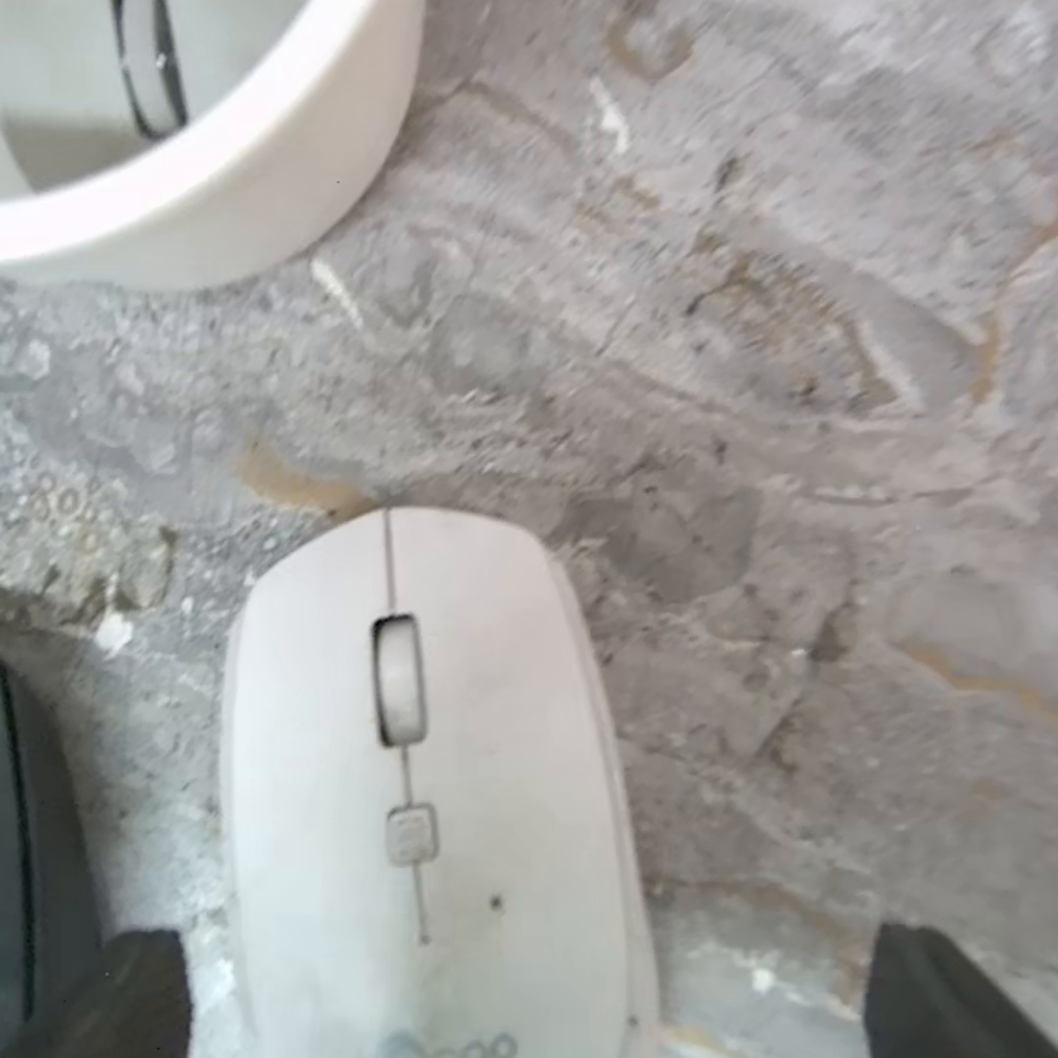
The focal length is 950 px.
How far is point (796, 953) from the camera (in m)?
0.154
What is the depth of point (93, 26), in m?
0.133
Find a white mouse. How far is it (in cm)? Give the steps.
Location: (444, 958)
Edges: (232, 912), (632, 844)
Size in the image = sqrt((632 - 232)**2 + (912 - 844)**2) = 406 px
Physical size ~ 5.6 cm
Distance = focal length * physical size / size in the image = 950 * 5.6 / 406 = 13.1 cm
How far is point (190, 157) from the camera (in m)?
0.100
